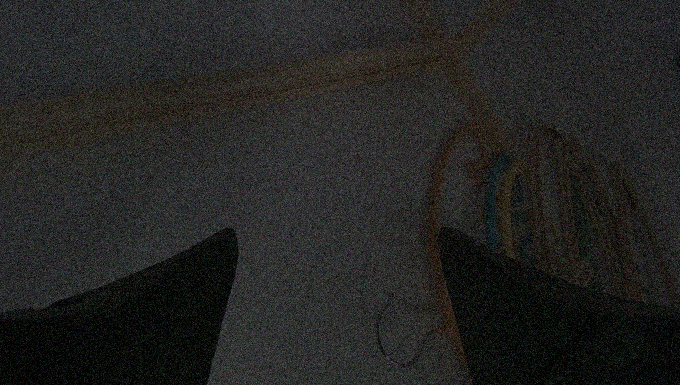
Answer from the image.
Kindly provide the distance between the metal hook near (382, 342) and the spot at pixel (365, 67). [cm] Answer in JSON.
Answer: {"value_cm": 26.7}
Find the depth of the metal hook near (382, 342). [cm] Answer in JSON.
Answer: {"value_cm": 28.8}
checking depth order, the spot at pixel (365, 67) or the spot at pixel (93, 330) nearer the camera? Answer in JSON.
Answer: {"value": "spot at pixel (93, 330)"}
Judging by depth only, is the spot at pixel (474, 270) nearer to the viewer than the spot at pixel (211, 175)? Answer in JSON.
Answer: {"value": true}
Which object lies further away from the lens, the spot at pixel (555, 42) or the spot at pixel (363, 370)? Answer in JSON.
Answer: {"value": "spot at pixel (555, 42)"}
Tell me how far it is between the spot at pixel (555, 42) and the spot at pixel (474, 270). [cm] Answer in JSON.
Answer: {"value_cm": 62.3}
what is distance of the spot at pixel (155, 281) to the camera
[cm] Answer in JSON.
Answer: {"value_cm": 8.9}
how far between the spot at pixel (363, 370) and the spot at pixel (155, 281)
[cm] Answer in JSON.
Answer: {"value_cm": 23.0}
